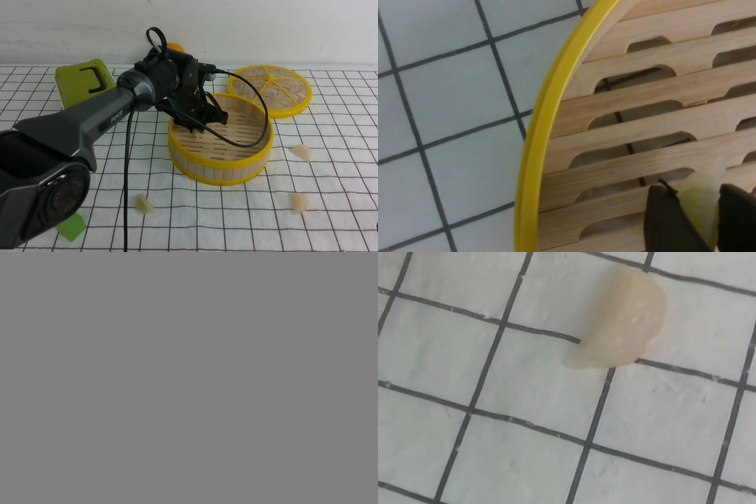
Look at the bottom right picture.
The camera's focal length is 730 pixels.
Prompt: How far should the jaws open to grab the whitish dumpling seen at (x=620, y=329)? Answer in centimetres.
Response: 2.6 cm wide.

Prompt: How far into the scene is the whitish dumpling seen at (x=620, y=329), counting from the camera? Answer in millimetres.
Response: Its depth is about 289 mm.

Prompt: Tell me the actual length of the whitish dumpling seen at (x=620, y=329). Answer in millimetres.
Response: Around 44 mm, longest side.

